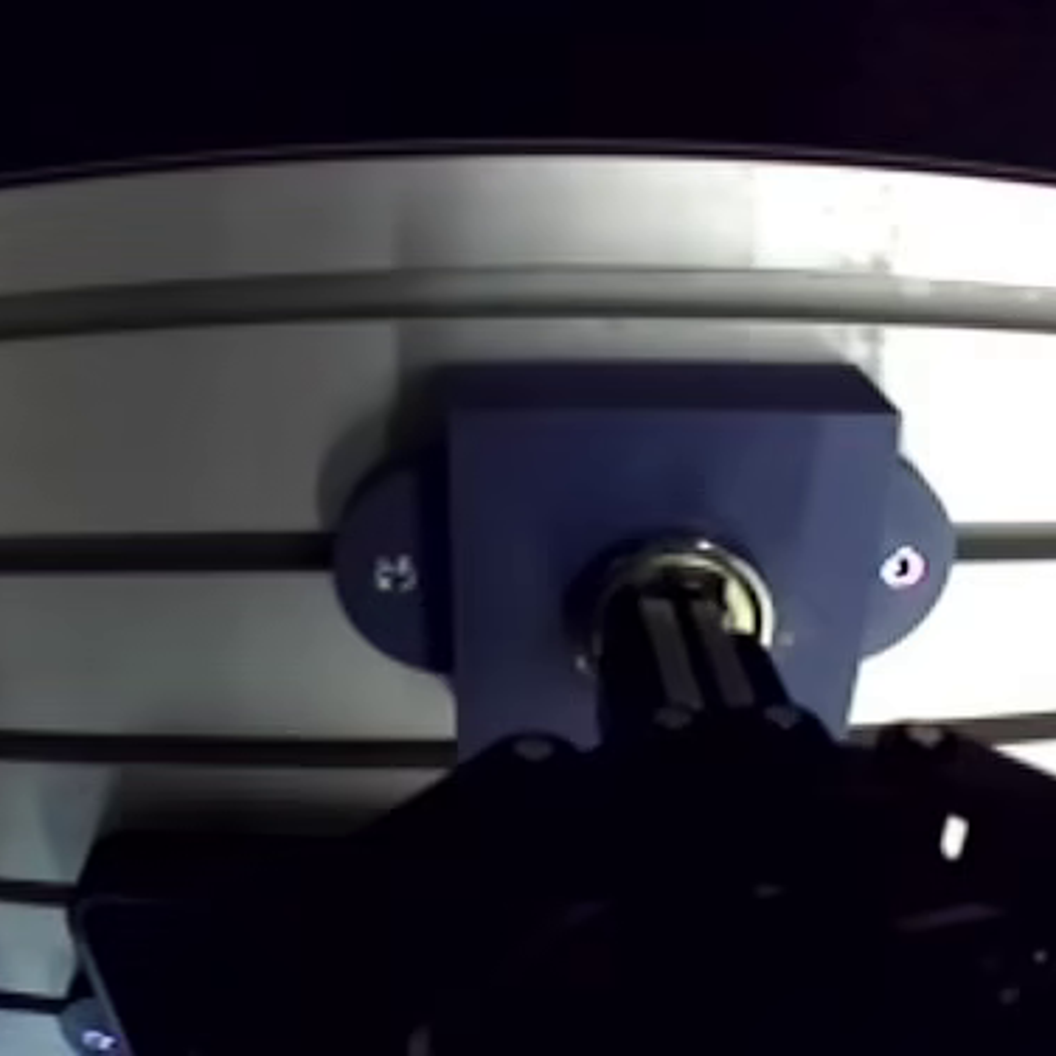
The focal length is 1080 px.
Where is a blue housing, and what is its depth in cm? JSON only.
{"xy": [509, 478], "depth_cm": 17.3}
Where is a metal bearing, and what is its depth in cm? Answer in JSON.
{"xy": [683, 557], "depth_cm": 17.5}
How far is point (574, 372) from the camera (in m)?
0.181
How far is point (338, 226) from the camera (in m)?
0.176
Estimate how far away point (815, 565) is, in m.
0.180
